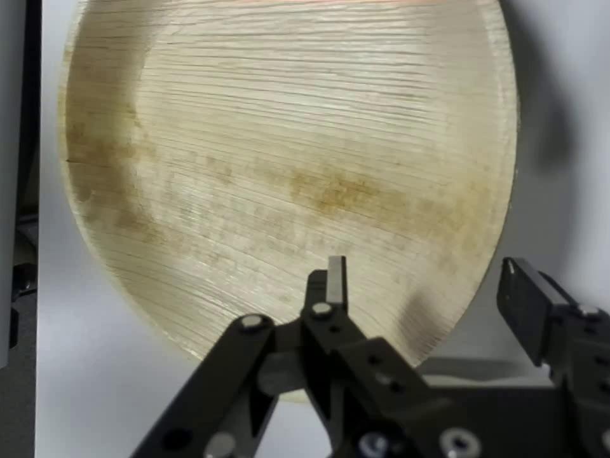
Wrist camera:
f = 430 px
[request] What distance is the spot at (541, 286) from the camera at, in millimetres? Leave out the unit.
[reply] 131
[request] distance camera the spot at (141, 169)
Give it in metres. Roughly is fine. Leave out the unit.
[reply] 0.27
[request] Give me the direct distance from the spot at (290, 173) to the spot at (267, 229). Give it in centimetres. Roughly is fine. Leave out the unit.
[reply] 3
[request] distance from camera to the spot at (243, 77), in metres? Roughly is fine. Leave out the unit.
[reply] 0.24
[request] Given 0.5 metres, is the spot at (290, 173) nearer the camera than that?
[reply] yes
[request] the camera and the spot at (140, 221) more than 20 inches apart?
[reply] no
